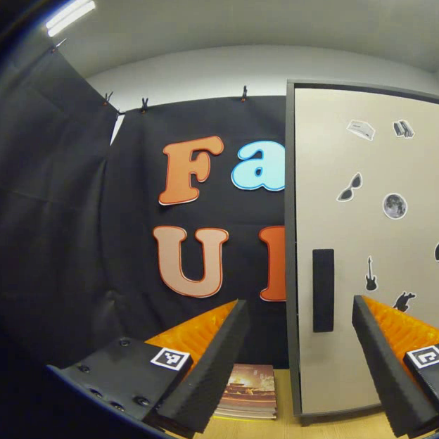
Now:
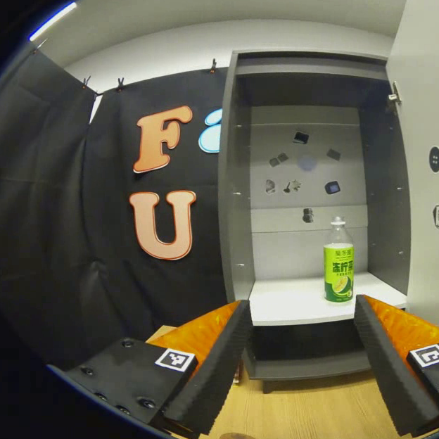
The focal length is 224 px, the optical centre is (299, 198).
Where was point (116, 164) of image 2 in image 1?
[139, 193]
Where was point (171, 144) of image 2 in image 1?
[201, 177]
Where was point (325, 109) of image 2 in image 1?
hidden
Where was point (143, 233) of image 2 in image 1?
[167, 268]
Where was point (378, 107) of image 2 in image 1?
hidden
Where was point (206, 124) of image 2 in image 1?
[239, 158]
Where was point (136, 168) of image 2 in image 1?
[161, 199]
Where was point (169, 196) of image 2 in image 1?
[199, 233]
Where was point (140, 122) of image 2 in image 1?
[166, 149]
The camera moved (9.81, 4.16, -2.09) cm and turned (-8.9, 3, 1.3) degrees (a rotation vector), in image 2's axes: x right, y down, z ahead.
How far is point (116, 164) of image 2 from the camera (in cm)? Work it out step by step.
In image 1: (139, 193)
Lens distortion: too large to triangulate
Depth by eye ≈ 74.4 cm
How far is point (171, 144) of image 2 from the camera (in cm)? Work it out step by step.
In image 1: (201, 177)
Lens distortion: too large to triangulate
Depth by eye ≈ 79.1 cm
